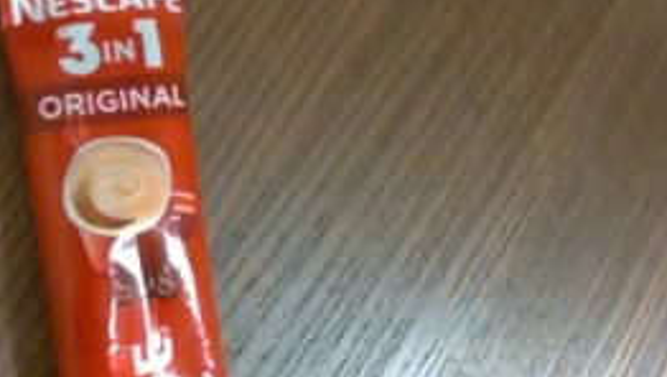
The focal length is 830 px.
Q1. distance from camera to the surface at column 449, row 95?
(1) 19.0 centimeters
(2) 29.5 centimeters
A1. 1

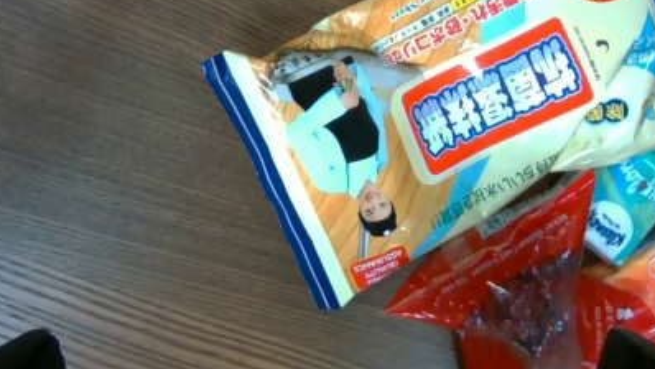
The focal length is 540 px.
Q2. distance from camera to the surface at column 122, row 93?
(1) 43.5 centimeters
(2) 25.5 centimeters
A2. 2

